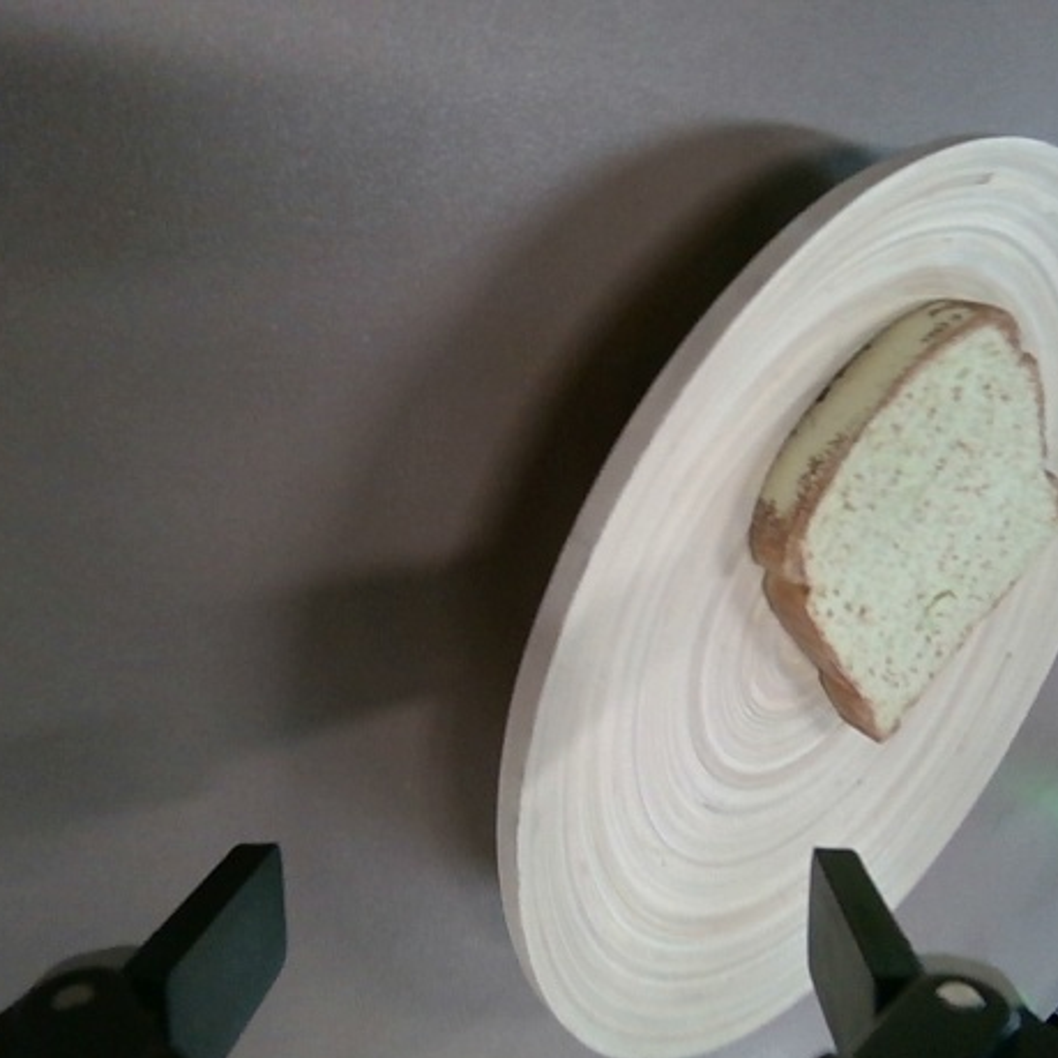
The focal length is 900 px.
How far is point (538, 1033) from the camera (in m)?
0.32
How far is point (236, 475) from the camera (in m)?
0.17
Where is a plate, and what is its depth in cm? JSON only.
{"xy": [678, 754], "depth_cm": 27.6}
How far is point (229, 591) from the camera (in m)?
0.18
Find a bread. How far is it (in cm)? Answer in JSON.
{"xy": [909, 501], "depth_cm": 26.8}
